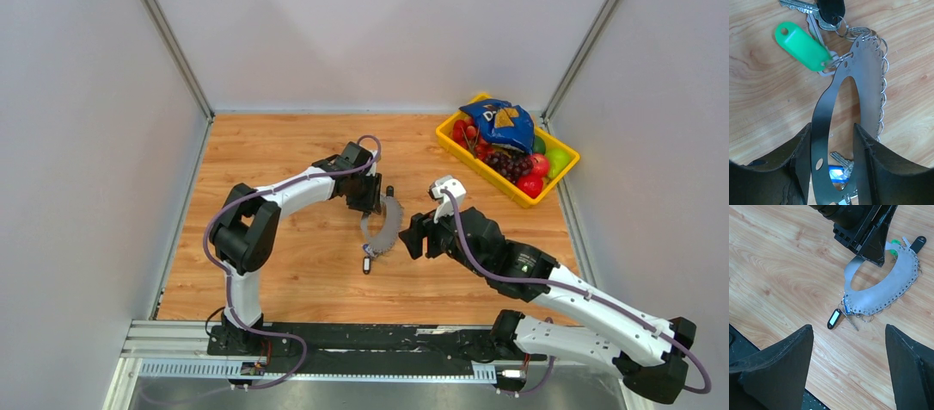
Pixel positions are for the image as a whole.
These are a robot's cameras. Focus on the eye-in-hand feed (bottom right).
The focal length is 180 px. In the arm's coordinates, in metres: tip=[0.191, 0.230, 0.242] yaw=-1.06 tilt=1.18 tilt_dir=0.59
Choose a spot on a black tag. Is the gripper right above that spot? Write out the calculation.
Black tag: at (834, 318)
Where the gripper would land: (870, 348)
Offset right in the picture: about -0.071 m
Offset up in the picture: about 0.063 m
Picture right, in the arm's axes = (cos(yaw), sin(yaw)) = (cos(-1.06), sin(-1.06)) = (0.489, -0.872)
Picture up, in the arm's axes = (-sin(yaw), cos(yaw)) = (0.872, 0.489)
Move = offset right * picture right + offset up * picture up = -0.071 * (0.489, -0.872) + 0.063 * (0.872, 0.489) = (0.020, 0.093) m
New position = tip + move = (0.191, 0.230) + (0.020, 0.093) = (0.211, 0.323) m
Length of the move = sqrt(0.020^2 + 0.093^2) = 0.095 m
Lined up (within 0.02 m)? 0.095 >= 0.02, so no
